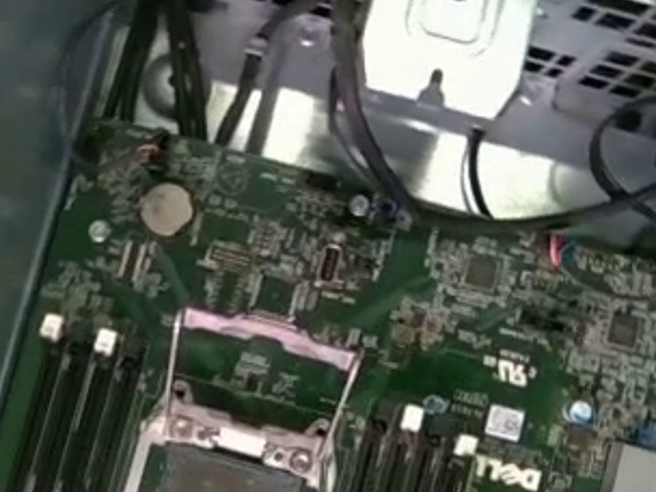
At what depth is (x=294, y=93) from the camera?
0.355m

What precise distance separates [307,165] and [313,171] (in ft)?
0.051

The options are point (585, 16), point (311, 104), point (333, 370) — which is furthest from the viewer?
point (311, 104)

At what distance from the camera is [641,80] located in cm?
33.6

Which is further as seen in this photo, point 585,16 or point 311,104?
point 311,104

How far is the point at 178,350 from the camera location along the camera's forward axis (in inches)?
12.66

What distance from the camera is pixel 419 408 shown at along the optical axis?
0.307 meters

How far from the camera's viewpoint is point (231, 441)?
0.312 meters

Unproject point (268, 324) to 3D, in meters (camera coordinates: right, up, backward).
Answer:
(-0.023, -0.030, -0.325)

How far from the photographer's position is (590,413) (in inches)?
12.81

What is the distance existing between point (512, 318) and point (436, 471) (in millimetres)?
65

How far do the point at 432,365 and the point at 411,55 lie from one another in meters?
0.124

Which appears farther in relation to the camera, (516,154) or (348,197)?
(516,154)

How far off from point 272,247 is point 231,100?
6.7 cm

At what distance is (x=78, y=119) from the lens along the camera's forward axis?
32.4cm

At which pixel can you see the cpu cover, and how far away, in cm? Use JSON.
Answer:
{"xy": [296, 344], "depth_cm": 32.5}

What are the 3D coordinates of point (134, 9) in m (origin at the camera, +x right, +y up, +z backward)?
(-0.081, 0.098, -0.357)

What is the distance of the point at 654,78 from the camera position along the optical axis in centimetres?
33.3
